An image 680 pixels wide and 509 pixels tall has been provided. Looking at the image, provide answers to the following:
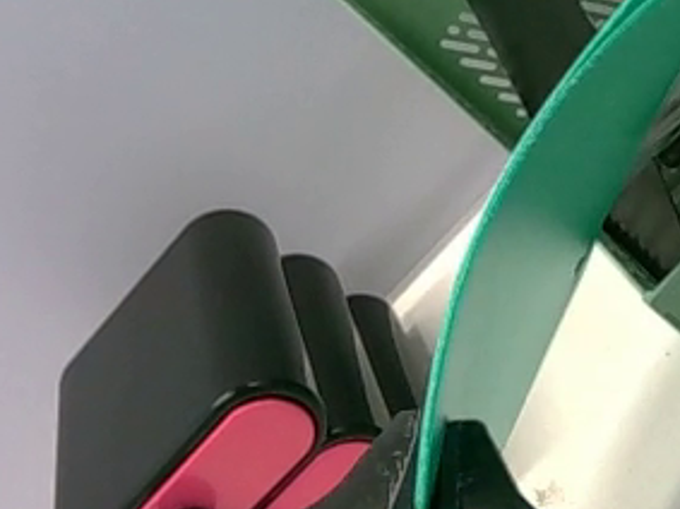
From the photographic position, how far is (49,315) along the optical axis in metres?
0.738

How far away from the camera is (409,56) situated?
0.569 meters

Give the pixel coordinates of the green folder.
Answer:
[549,176]

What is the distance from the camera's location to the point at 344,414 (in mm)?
514

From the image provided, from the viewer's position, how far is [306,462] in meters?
0.505

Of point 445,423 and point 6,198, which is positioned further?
point 6,198

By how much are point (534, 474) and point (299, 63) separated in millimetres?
328

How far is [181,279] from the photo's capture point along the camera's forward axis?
59.1 cm

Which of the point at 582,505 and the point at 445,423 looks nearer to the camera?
the point at 445,423

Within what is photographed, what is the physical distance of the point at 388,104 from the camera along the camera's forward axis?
0.704 m

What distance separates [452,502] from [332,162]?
62.7cm

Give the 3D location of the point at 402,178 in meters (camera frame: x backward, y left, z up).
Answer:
(-0.738, -0.050, 0.058)

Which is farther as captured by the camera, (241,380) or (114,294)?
(114,294)

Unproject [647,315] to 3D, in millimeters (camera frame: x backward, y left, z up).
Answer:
(-535, -181, -36)

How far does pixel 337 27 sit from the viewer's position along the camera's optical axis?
0.669m

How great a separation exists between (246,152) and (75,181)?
0.388 feet

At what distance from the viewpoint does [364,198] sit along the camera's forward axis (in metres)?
0.740

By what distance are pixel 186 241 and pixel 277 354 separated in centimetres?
13.9
